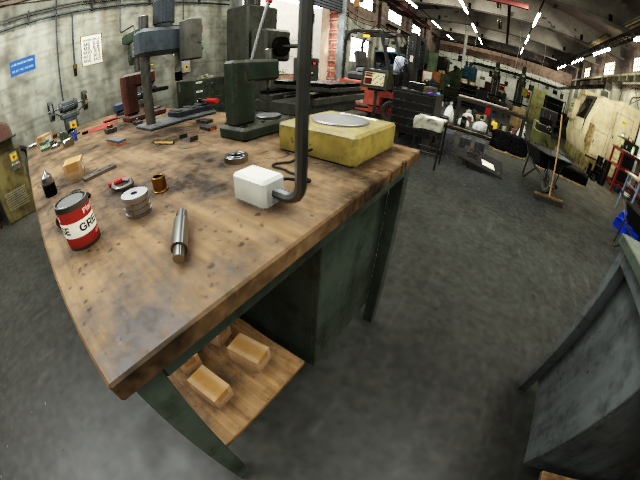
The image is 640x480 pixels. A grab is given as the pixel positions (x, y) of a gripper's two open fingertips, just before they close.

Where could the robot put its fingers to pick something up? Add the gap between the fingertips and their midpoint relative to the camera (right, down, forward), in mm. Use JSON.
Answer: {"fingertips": [[169, 239], [195, 234]], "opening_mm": 46, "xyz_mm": [-229, -5, 442]}

